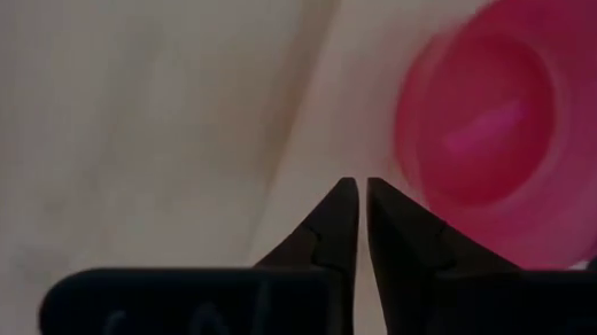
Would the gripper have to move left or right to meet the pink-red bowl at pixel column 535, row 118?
right
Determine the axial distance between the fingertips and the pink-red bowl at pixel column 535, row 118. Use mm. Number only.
61
